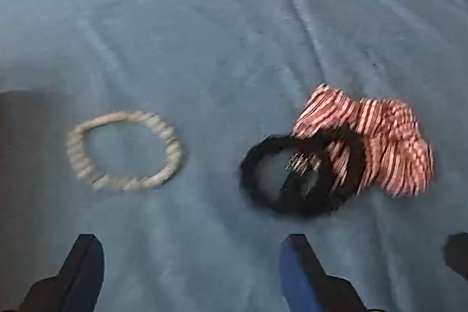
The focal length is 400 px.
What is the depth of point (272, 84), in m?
0.28
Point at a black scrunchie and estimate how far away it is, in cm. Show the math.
Position in the image: (327, 195)
Opposite edges: (240, 183), (365, 166)
Span in pixels = sqrt((365 - 240)^2 + (183 - 166)^2) = 126 px
Actual span ≈ 7.2 cm
Depth = focal length * actual span / span in pixels = 400 * 7.2 / 126 = 22.9 cm
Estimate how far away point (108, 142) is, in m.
0.23
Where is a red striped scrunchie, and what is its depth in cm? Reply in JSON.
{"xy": [399, 162], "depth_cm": 22.1}
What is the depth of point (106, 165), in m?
0.22
